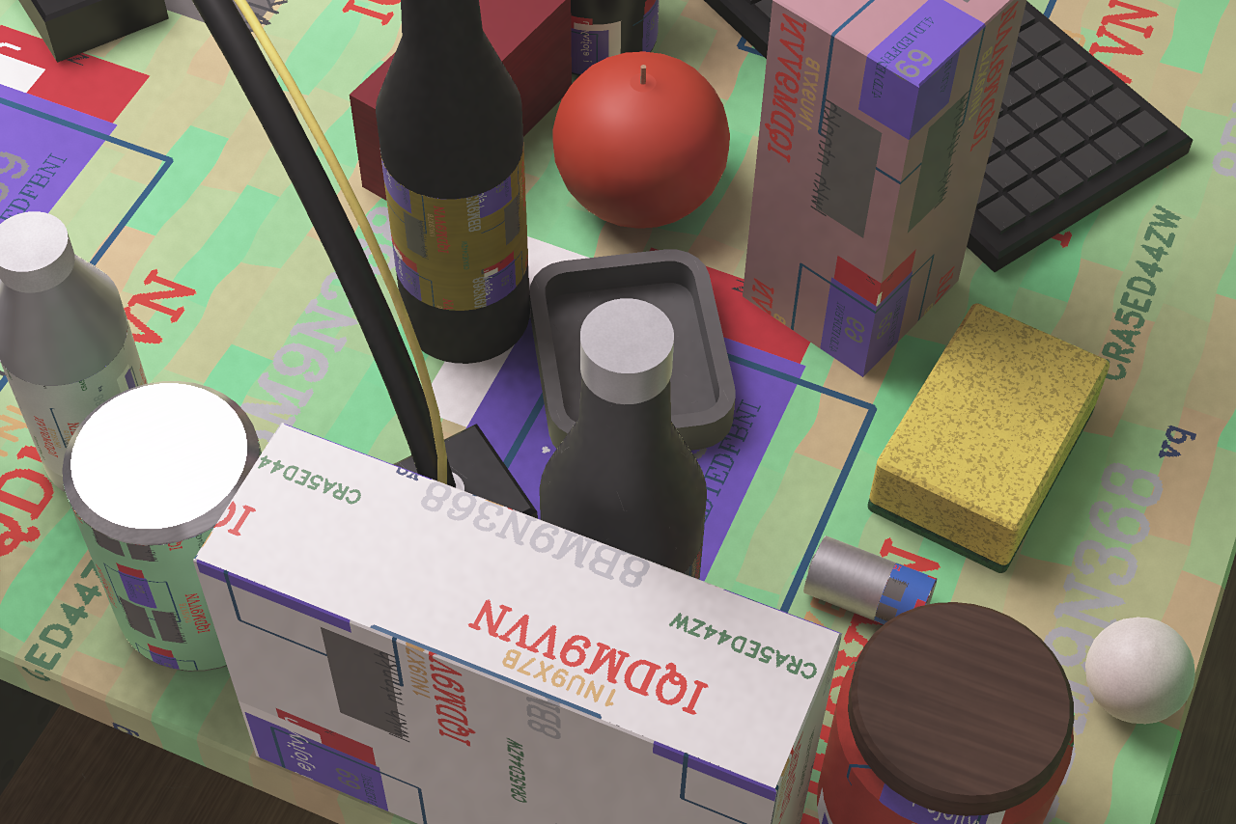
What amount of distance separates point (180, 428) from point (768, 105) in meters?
0.27

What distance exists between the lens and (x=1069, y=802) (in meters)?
0.79

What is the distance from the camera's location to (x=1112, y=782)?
31.39 inches

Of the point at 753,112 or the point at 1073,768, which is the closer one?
the point at 1073,768

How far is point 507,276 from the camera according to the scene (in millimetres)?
874

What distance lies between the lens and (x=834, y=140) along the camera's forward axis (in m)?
0.81

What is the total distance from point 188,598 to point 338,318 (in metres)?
0.20

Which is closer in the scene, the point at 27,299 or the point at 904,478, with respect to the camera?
the point at 27,299

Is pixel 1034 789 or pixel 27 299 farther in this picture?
pixel 27 299

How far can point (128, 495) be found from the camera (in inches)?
29.11

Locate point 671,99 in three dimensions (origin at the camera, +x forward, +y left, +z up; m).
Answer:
(0.905, -0.024, 0.142)

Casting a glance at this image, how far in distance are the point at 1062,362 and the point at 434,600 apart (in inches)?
13.36

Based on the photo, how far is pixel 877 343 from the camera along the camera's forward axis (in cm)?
89.6

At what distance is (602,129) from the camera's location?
90.3 cm

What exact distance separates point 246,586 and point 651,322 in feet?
0.54

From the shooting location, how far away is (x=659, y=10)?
1.04 metres

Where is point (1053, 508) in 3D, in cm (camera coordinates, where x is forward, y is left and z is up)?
(87.1, -19.1, -4.3)

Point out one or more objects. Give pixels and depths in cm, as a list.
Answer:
- battery [865,582]: 82.0 cm
- ball [1139,670]: 78.1 cm
